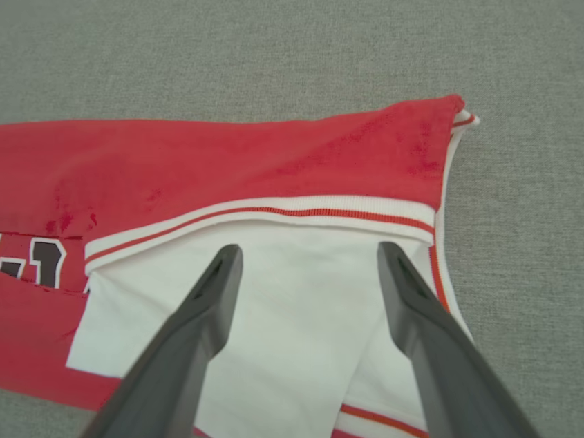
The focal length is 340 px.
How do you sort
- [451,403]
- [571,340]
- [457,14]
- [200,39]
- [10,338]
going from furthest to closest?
1. [200,39]
2. [457,14]
3. [10,338]
4. [571,340]
5. [451,403]

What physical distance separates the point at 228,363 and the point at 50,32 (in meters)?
0.303

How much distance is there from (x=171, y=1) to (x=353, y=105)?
0.180m

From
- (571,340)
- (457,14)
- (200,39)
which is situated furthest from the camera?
(200,39)

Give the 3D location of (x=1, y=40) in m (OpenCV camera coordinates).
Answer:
(-0.249, -0.153, 0.287)

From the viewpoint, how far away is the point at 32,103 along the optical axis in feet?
0.802

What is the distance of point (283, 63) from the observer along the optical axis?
8.67 inches

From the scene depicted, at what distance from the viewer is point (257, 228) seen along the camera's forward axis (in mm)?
166

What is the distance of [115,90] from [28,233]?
0.108 m

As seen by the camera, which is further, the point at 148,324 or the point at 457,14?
the point at 457,14

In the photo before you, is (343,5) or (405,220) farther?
(343,5)

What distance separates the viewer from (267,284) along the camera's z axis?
0.165 m

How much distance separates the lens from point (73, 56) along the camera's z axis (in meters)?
0.257

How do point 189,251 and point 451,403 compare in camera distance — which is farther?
point 189,251

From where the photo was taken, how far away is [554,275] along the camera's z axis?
0.154 metres

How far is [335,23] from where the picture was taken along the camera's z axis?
0.230 metres

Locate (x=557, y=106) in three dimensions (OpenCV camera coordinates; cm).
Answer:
(14.6, -6.2, 18.4)

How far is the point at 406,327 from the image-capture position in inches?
3.17

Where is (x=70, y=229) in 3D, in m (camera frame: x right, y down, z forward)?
(-0.130, 0.006, 0.199)

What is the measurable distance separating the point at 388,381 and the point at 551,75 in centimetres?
19.3

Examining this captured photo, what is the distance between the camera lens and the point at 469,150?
181 millimetres

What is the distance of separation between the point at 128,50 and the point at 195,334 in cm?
24.9

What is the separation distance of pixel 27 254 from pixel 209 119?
133mm
